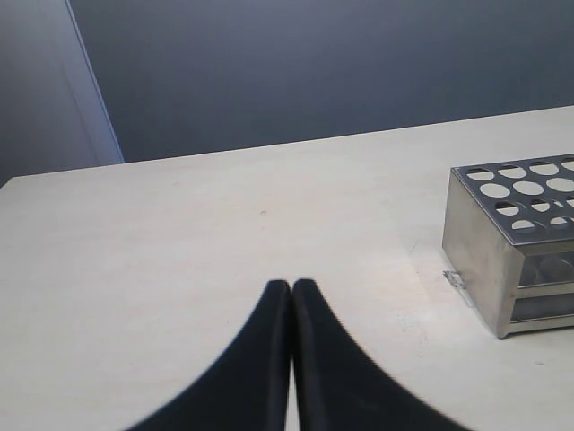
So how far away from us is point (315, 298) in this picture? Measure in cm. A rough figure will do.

11 centimetres

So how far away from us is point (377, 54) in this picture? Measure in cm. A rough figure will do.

97 centimetres

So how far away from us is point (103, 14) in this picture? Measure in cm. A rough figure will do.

90 centimetres

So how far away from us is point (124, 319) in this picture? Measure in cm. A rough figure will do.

41 centimetres

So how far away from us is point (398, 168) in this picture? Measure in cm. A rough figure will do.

60 centimetres

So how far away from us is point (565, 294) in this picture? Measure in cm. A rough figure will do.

33 centimetres

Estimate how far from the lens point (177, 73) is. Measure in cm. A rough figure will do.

97 centimetres

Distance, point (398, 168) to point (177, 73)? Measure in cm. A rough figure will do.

59 centimetres

